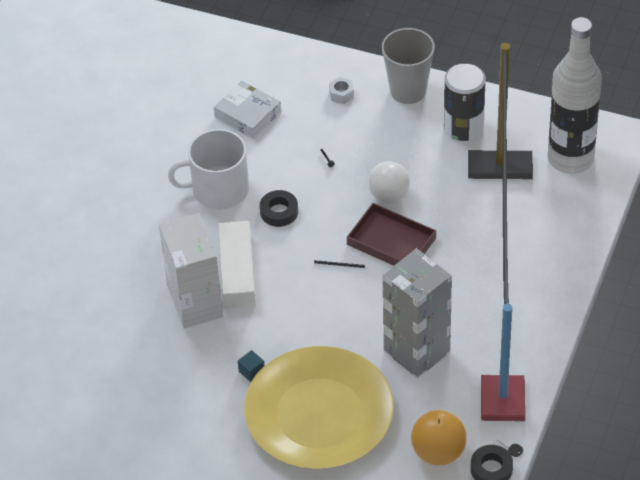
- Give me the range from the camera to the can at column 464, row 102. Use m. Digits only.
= 3.57
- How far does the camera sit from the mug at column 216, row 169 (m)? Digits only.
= 3.62
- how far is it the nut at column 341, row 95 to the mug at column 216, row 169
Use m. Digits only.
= 0.25
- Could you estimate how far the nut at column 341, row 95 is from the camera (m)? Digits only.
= 3.70
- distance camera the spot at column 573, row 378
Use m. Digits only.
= 4.36
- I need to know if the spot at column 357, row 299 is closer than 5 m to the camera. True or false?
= true
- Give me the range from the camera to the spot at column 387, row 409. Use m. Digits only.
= 3.29
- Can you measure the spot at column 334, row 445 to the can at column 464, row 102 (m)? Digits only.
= 0.64
